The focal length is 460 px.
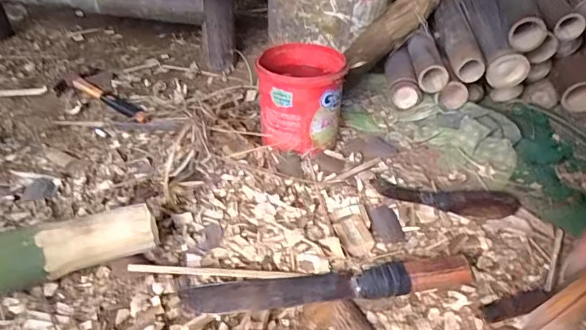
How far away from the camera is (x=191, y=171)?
0.68m

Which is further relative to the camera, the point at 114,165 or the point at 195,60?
the point at 195,60

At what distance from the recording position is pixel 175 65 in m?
1.01

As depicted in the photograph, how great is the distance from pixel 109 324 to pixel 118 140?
36.0cm

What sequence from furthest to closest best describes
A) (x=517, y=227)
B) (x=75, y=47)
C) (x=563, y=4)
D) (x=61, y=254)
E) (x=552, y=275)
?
(x=75, y=47), (x=563, y=4), (x=517, y=227), (x=552, y=275), (x=61, y=254)

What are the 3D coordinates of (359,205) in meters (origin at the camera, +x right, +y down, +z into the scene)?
(0.098, 0.060, 0.671)

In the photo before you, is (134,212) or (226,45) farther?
(226,45)

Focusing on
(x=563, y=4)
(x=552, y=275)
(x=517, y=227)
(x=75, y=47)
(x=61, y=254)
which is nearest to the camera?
(x=61, y=254)

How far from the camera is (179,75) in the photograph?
38.40 inches

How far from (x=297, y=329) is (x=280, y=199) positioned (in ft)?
0.66

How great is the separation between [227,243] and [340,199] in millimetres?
183

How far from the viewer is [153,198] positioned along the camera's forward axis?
0.66 m

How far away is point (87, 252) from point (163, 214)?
127 mm

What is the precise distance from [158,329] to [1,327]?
16.9 centimetres

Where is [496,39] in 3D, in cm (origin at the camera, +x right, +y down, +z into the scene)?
(36.8, -22.6, 83.4)

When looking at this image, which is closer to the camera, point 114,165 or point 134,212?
point 134,212

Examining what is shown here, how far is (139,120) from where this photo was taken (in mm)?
816

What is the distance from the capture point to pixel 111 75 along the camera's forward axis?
3.182 feet

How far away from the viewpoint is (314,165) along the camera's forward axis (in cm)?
72.9

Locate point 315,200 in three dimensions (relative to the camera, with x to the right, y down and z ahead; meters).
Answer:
(0.033, 0.053, 0.677)

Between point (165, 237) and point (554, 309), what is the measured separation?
46.6cm

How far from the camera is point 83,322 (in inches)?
19.84

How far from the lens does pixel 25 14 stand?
3.616 feet
